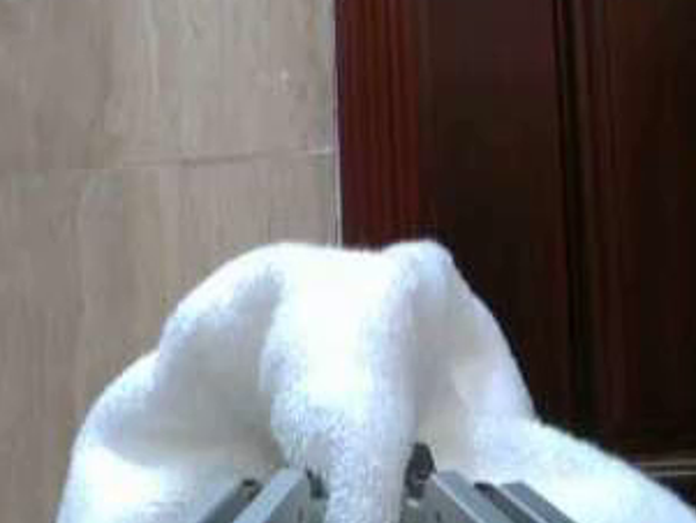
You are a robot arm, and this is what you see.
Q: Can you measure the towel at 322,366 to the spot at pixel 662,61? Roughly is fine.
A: 55 cm.
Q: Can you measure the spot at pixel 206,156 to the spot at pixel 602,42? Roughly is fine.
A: 35 cm.
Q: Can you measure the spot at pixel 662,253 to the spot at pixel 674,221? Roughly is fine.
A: 2 cm.
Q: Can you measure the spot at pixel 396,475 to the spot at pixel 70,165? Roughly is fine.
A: 47 cm.
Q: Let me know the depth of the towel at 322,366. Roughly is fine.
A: 19 cm.
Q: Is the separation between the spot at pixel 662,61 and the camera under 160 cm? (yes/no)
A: Yes.
